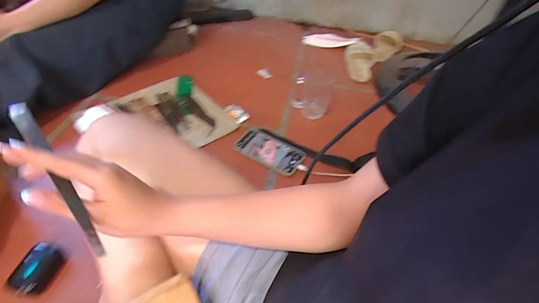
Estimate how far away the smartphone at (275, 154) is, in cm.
71.4
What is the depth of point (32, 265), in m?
0.481
